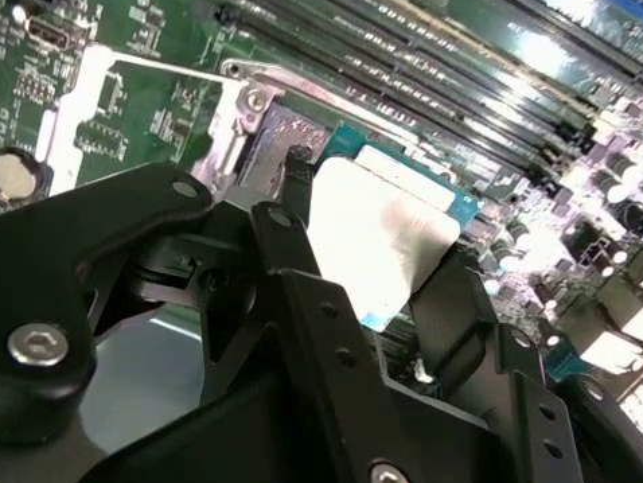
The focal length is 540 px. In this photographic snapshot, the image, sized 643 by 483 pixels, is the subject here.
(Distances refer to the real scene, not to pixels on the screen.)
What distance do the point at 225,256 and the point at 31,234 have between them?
3.6cm

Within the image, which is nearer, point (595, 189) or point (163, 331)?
point (595, 189)

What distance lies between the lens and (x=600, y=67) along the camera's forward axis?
0.648ft

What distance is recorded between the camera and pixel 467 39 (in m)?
0.195

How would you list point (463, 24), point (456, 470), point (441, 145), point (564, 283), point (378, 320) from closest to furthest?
1. point (456, 470)
2. point (378, 320)
3. point (463, 24)
4. point (441, 145)
5. point (564, 283)

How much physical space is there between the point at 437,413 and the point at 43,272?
63mm

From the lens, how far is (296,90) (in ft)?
0.674

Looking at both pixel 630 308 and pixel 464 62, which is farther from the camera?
pixel 630 308

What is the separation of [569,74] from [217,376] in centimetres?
17.5

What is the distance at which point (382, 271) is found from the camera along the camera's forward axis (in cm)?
15.2

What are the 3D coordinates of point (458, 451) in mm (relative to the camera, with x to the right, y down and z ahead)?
(21, 32, 81)

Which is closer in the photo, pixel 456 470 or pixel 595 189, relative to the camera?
pixel 456 470

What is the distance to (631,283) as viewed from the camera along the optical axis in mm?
233

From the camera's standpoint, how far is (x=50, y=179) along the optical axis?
0.747 feet

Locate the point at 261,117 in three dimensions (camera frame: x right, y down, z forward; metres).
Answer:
(-0.023, -0.047, 0.207)

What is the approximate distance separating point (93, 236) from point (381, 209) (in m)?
0.079

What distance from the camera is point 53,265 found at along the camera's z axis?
0.073 m

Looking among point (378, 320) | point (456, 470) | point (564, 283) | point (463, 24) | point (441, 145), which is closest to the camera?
point (456, 470)

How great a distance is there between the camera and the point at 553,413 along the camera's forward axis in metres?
0.090

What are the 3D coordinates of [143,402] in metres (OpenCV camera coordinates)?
(-0.071, 0.065, 0.213)

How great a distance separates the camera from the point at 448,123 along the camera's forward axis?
0.210 metres

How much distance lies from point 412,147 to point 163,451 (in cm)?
17.6

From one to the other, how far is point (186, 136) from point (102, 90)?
0.115 feet
